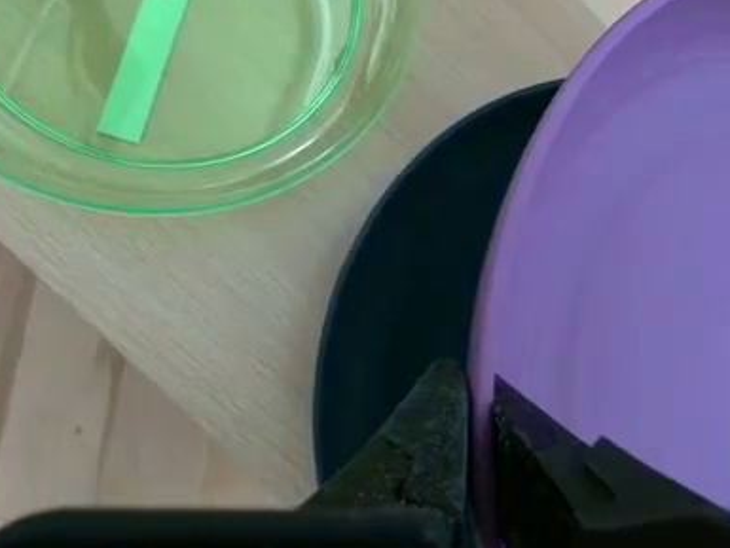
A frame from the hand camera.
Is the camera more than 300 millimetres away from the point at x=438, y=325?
nope

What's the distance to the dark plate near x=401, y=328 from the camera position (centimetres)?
about 16.3 centimetres

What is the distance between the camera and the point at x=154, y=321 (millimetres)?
about 175 millimetres

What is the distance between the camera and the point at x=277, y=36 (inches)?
about 7.6 inches

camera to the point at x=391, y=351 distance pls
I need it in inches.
about 6.3 inches

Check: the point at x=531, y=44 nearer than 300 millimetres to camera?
yep

